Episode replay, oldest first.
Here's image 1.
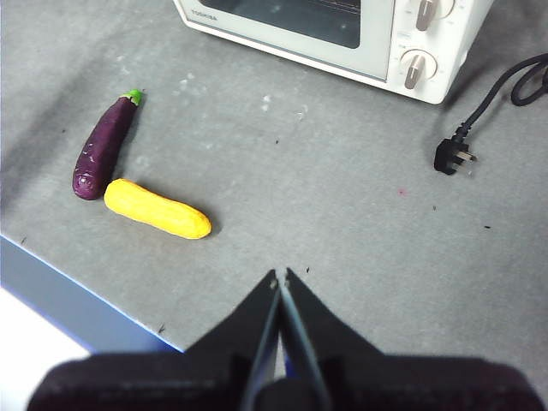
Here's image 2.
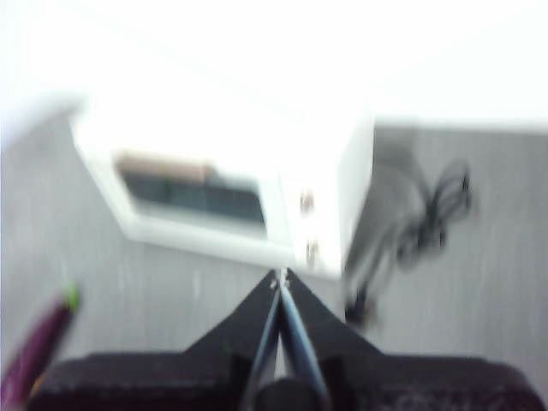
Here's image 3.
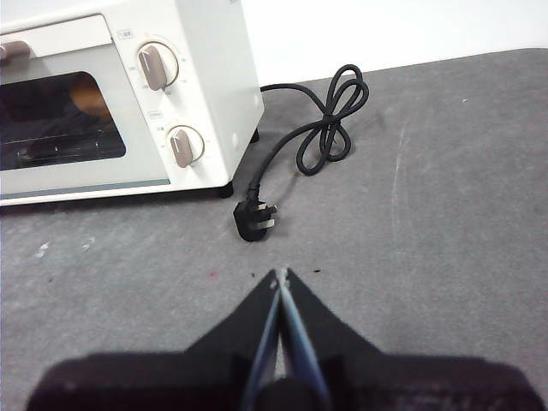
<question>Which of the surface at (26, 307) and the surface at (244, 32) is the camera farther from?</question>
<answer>The surface at (244, 32).</answer>
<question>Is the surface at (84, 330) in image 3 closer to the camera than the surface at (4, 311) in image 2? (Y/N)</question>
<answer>Y.</answer>
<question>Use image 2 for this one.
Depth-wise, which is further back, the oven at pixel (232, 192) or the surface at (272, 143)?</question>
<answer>The oven at pixel (232, 192).</answer>
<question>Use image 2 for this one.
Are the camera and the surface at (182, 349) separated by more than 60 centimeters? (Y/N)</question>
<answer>N.</answer>
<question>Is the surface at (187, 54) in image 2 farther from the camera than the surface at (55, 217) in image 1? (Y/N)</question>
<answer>Y.</answer>
